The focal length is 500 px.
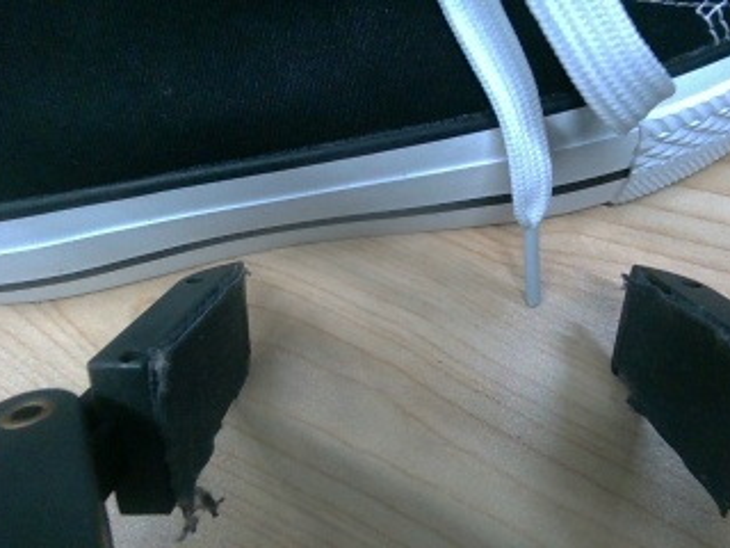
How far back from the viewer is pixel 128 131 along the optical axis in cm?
8.3

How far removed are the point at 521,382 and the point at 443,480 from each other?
1.01 inches

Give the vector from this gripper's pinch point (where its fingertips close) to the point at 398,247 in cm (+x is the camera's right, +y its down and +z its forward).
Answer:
(-0.5, -1.5, 0.6)

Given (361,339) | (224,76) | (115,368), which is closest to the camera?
(115,368)

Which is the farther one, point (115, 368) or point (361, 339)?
point (361, 339)

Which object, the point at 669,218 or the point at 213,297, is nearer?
the point at 213,297

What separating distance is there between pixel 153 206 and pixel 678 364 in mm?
91

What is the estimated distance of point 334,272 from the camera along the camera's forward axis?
0.115 m

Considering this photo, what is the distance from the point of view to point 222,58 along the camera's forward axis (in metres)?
0.083

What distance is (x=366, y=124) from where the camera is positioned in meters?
0.091

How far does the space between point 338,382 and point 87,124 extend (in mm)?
65

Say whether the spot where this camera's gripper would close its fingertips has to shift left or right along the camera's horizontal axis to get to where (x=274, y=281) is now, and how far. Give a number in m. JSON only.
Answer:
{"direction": "left", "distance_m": 0.033}

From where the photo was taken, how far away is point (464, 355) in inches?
4.12

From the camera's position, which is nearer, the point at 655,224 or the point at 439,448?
the point at 439,448

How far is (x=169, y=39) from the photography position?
8.0 centimetres

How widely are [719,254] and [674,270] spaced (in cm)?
1.3

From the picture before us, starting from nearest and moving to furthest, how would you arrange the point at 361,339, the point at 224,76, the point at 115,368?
the point at 115,368
the point at 224,76
the point at 361,339

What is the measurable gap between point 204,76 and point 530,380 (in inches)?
3.31

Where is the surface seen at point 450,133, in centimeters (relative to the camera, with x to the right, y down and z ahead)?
(1.6, -2.6, 9.2)

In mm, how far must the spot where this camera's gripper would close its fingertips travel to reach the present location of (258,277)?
38

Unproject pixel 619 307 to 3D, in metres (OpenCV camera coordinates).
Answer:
(0.057, 0.007, 0.108)

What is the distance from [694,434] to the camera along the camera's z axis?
7.0cm

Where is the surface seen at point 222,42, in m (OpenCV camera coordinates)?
(-0.024, -0.038, 0.083)

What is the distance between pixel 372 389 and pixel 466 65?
0.065m

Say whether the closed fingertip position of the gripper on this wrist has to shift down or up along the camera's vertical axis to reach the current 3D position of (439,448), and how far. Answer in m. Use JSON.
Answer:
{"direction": "down", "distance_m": 0.026}

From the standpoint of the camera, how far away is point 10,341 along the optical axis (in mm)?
108

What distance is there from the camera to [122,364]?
6.2 cm
